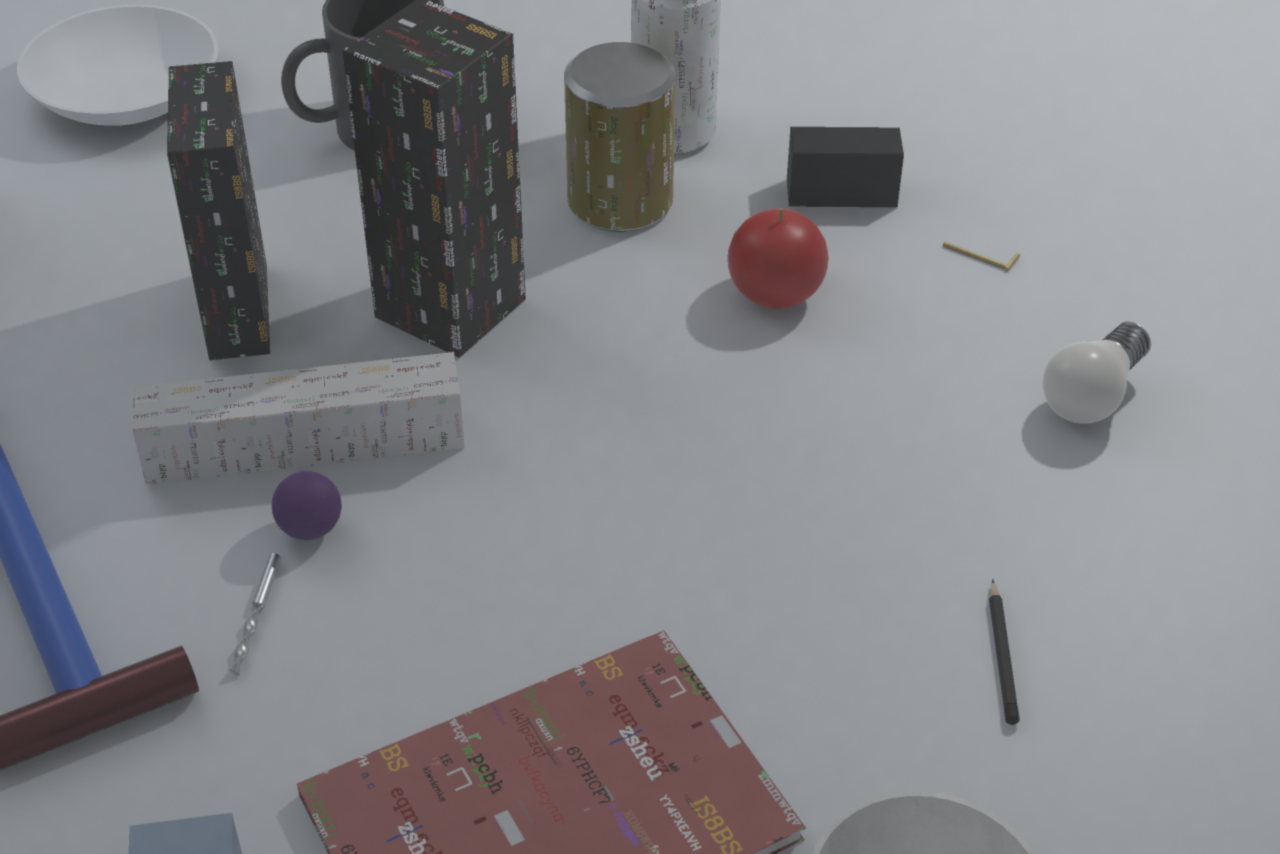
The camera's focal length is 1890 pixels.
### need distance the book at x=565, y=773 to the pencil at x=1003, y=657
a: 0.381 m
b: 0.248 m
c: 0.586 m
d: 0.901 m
b

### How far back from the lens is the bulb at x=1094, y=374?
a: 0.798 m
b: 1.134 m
b

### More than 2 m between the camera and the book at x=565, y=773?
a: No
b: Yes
a

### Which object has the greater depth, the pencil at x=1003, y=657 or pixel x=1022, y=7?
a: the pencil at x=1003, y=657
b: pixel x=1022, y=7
b

